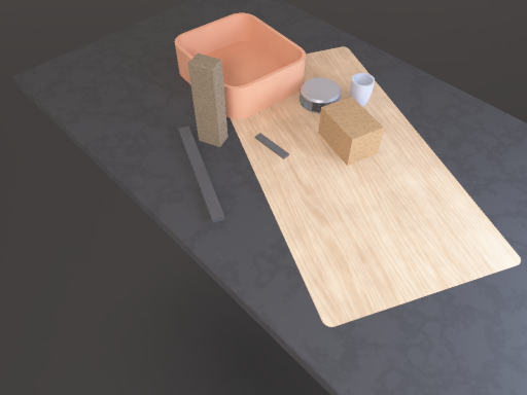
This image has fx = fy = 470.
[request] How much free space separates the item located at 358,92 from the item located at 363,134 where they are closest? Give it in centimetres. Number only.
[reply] 5.3
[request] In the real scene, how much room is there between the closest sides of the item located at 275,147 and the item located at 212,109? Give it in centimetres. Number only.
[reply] 5.4
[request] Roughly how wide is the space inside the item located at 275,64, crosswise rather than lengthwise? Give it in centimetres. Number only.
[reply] 19.4
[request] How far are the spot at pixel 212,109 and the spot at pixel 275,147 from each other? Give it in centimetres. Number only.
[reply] 14.4
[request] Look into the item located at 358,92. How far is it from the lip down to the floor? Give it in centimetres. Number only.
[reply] 5.1
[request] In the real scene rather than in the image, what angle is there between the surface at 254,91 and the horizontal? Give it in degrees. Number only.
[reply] 90
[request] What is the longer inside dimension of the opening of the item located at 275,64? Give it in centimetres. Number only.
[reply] 22.8
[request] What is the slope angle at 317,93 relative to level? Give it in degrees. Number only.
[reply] 0
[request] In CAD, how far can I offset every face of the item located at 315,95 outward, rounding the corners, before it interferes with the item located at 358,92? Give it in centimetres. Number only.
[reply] 2.1
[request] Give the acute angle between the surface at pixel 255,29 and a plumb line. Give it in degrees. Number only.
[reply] 0
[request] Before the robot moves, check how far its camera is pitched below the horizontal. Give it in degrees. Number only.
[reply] 50
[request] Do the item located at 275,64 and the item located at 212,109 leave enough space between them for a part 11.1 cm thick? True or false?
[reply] false
